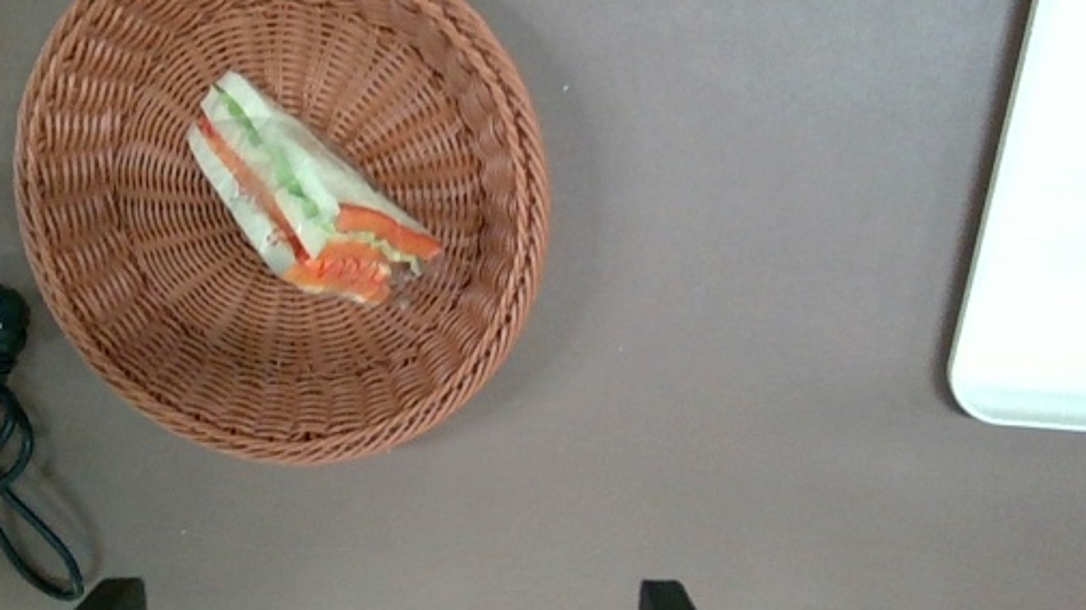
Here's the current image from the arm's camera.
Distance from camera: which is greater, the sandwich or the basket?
Probably the basket.
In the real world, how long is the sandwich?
I'd guess 0.135 meters.
